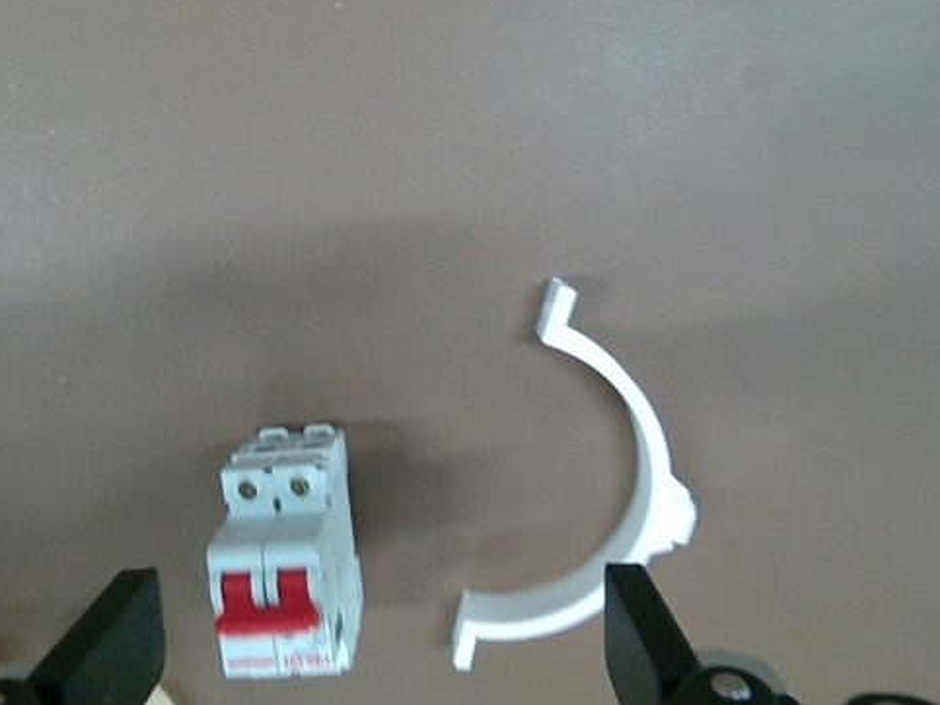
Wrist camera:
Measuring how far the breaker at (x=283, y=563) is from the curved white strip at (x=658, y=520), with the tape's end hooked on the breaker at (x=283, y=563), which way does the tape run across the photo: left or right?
right
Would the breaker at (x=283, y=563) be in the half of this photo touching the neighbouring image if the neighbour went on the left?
yes
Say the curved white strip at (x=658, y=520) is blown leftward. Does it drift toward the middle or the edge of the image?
the middle
